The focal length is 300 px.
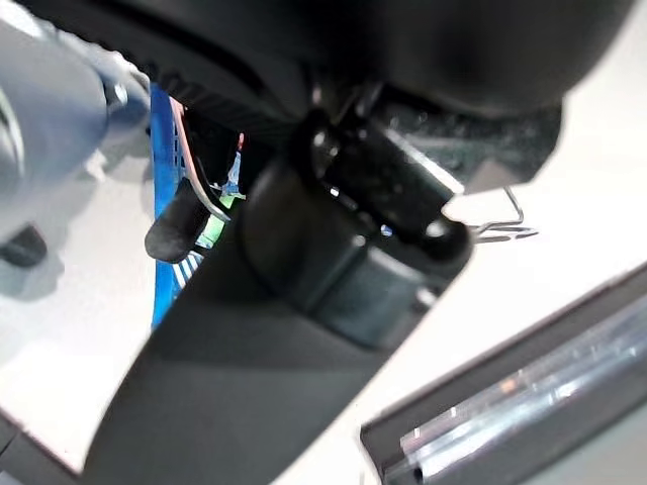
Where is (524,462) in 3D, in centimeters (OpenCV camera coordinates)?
(39.5, 41.0, 61.5)

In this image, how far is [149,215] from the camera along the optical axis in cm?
39.4

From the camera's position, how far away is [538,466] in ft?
2.117

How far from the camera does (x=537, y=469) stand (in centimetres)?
65.1

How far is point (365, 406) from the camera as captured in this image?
67.0cm

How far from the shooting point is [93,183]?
0.362m

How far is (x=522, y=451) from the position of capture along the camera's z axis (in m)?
0.591

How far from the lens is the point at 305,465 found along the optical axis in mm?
680

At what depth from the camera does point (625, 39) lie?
1.646ft
